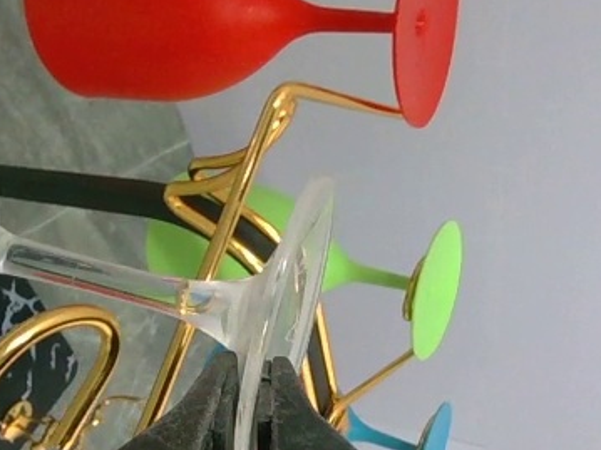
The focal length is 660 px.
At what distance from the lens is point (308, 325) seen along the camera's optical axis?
0.17 meters

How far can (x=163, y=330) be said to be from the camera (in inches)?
25.24

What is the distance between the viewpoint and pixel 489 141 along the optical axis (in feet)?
1.72

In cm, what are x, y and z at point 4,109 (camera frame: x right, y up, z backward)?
(-20.0, 7.8, -44.5)

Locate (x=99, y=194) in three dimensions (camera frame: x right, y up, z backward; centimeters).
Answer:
(-7.2, 1.1, -23.6)

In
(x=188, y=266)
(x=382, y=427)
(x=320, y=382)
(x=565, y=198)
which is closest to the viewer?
(x=320, y=382)

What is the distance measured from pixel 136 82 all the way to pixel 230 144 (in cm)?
34.7

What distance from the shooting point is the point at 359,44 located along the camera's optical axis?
1.689 feet

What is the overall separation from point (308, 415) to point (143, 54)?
0.21 meters

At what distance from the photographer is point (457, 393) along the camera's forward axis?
718mm

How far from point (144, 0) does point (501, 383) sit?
0.56 metres

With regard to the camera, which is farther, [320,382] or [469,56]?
[469,56]

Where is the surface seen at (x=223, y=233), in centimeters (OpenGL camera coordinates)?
(-2.2, -0.3, -18.7)

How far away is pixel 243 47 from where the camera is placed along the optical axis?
0.27 meters

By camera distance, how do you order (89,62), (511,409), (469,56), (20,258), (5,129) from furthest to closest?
(511,409), (469,56), (5,129), (89,62), (20,258)

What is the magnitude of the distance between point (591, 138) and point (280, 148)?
26.1 cm

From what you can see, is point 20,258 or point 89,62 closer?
point 20,258

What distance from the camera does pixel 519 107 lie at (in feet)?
1.63

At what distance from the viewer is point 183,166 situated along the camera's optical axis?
643 mm

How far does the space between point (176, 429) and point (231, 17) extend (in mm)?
204

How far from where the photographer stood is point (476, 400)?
71.0 centimetres

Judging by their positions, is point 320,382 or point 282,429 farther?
point 320,382

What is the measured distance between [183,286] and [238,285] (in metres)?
0.01
